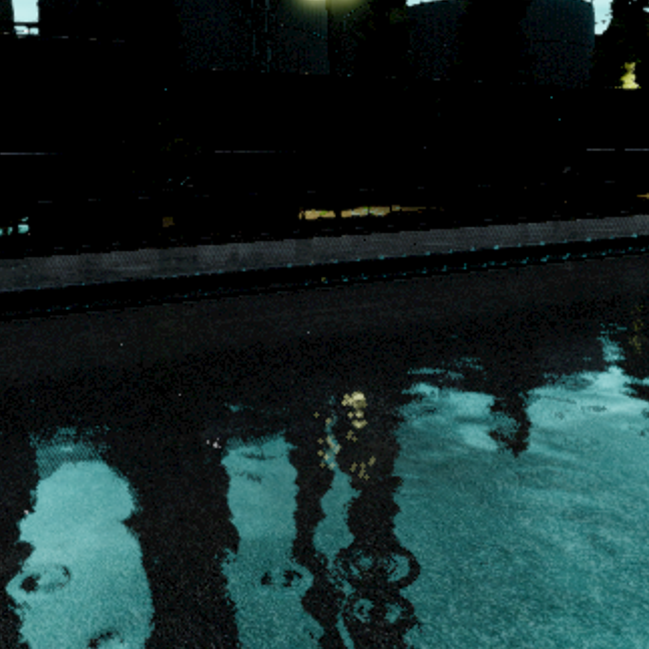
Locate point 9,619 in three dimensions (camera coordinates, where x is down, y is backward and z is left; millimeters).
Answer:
(902, -2118, 998)

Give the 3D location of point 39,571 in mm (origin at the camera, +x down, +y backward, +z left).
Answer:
(850, -2370, 1019)

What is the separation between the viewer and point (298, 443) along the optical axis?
3534 millimetres

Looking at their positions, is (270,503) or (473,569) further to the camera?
(270,503)

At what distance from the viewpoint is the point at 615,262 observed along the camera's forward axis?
11.1 m

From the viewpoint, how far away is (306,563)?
246cm

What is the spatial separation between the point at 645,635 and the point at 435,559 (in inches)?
25.1

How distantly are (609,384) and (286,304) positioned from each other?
4026mm

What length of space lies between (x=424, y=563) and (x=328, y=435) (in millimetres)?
1241

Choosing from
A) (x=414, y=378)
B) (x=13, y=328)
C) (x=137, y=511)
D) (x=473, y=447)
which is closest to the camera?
(x=137, y=511)

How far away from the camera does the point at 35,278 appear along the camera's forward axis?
28.7 feet

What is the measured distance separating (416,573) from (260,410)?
179 cm

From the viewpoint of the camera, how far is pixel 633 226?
16020mm

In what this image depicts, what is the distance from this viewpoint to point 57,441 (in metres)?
3.55

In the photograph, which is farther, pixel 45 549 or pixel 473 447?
pixel 473 447

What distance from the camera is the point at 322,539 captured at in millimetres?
2612

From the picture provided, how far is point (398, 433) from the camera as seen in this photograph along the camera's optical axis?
12.0 feet

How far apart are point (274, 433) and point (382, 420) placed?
628 millimetres

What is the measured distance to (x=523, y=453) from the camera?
11.2 feet

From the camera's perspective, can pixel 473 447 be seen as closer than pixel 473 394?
Yes

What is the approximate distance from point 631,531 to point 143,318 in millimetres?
5410

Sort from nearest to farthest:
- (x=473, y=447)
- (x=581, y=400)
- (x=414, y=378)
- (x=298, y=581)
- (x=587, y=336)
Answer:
(x=298, y=581), (x=473, y=447), (x=581, y=400), (x=414, y=378), (x=587, y=336)

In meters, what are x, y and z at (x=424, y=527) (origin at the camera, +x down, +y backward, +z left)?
(0.74, -2.71, -0.36)
